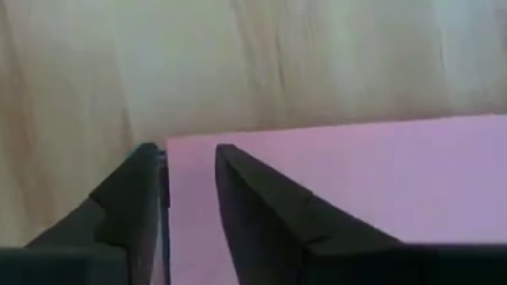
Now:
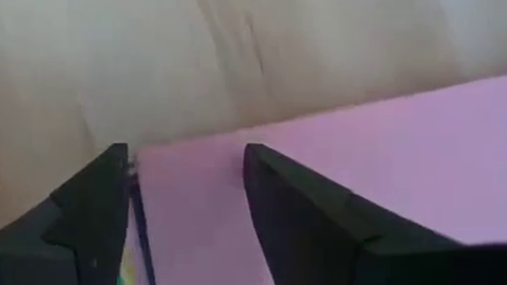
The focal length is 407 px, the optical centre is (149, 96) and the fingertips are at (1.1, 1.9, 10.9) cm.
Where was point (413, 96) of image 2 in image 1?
[399, 123]
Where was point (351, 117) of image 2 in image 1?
[344, 134]
